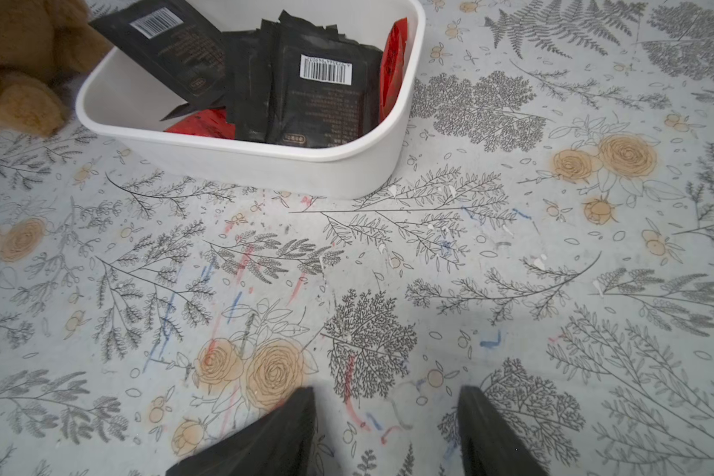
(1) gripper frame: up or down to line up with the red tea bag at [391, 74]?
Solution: Up.
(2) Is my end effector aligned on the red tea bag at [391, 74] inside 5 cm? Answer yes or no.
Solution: No.
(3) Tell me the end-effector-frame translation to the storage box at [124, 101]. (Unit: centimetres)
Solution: Left: 22 cm; up: 8 cm; forward: 19 cm.
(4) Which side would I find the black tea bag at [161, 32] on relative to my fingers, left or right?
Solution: Left.
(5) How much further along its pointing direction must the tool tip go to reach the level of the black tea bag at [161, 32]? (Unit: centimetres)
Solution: 22 cm.
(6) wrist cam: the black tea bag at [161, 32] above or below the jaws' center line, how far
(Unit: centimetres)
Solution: Up: 12 cm.
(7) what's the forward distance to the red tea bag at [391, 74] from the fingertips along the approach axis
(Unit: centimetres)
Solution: 17 cm.
